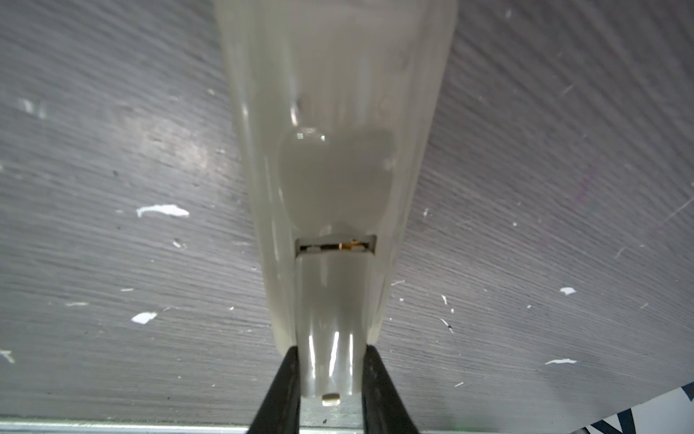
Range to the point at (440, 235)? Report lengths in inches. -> Roughly 4 inches from the viewpoint.
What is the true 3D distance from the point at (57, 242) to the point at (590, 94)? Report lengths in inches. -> Around 7 inches, point to point.
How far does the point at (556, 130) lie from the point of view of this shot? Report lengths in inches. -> It's 3 inches away.
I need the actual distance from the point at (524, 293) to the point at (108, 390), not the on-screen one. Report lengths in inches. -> Roughly 10 inches in a straight line.
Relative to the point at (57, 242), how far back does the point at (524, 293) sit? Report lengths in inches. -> The point at (524, 293) sits 2 inches further back.
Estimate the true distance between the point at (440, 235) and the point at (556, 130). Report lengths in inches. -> Around 2 inches, point to point.
